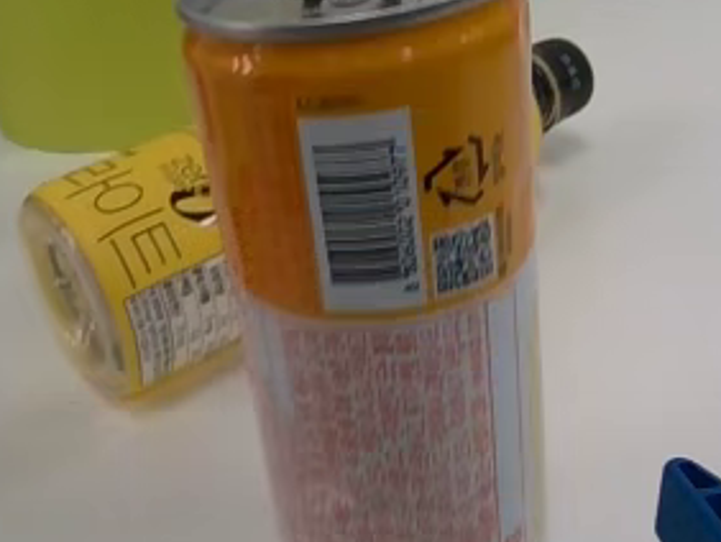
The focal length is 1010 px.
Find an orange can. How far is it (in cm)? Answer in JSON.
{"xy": [369, 147], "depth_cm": 13.4}
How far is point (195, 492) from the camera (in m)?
0.251
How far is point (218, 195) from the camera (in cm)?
15.4
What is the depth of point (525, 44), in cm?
14.4
